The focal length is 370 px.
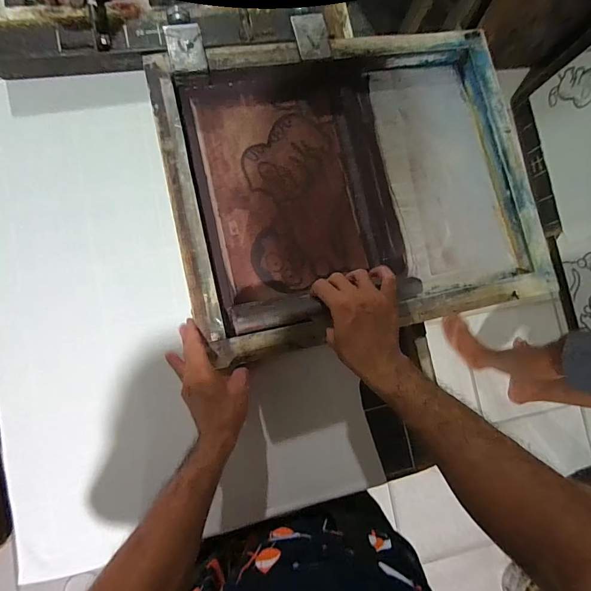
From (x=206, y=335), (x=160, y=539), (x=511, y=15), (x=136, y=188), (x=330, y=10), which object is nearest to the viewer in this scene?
(x=160, y=539)

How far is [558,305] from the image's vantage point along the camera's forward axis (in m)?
1.425

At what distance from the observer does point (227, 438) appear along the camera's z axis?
43.6cm

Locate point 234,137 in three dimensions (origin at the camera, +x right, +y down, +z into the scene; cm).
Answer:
(-9.6, -24.9, 58.5)

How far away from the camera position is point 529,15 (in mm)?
1311

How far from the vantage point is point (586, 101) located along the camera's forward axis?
1.232 m

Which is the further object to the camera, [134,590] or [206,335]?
[206,335]

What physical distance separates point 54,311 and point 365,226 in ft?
1.587

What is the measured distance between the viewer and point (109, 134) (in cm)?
55.6

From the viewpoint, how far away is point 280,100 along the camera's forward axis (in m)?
0.604

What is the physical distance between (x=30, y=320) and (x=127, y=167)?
0.853 ft

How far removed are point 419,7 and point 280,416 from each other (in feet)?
3.733

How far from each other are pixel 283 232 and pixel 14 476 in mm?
500

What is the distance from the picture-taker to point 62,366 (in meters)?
0.527

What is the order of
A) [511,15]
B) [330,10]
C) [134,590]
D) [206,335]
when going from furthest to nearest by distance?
[511,15], [330,10], [206,335], [134,590]

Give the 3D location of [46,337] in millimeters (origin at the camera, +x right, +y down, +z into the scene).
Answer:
(-352, 60, 522)

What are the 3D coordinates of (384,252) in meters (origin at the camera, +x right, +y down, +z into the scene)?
(0.143, -0.069, 0.593)

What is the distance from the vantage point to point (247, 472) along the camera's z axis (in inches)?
20.65

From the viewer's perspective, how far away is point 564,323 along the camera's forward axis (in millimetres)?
1427

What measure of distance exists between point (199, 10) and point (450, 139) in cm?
47.1

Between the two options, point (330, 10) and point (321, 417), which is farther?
point (330, 10)

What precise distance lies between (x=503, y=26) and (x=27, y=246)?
165.9 cm
